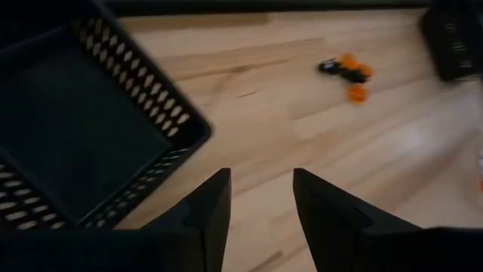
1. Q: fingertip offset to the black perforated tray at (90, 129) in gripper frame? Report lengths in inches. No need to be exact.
Left by 5 inches, then up by 0 inches, then forward by 3 inches.
